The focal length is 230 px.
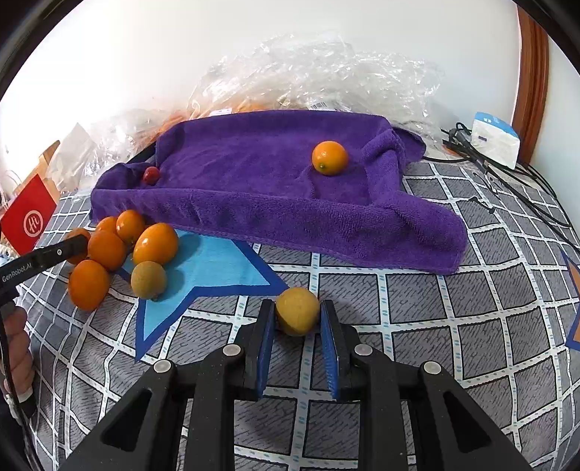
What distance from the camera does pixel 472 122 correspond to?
33.1 cm

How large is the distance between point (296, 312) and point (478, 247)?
14.8 centimetres

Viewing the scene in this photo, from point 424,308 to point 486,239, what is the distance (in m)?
0.09

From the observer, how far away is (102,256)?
0.14 meters

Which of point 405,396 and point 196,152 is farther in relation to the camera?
point 196,152

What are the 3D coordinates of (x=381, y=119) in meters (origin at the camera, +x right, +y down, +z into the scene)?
(0.111, -0.146, 0.243)

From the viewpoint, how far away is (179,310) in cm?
13.2

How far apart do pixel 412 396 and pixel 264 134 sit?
325 millimetres

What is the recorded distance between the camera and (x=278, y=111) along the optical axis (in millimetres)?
287

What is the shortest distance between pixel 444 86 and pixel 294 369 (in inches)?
20.41

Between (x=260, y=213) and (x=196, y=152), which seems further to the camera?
(x=196, y=152)

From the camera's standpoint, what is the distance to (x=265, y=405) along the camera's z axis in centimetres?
8.7

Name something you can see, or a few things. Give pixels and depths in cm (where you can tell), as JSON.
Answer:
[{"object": "purple fluffy towel", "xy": [255, 181], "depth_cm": 21.4}, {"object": "red cardboard box", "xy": [26, 218]}, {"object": "little round orange fruit", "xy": [330, 158], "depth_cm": 19.4}, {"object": "small yellow-green fruit", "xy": [297, 310], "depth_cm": 10.6}]

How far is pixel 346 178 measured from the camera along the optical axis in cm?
20.1

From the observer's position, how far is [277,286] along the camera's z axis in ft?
0.46

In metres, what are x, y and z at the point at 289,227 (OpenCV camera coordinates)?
(0.000, -0.005, 0.145)

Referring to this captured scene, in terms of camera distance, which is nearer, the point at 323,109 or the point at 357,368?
the point at 357,368

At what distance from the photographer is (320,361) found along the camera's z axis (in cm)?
10.2
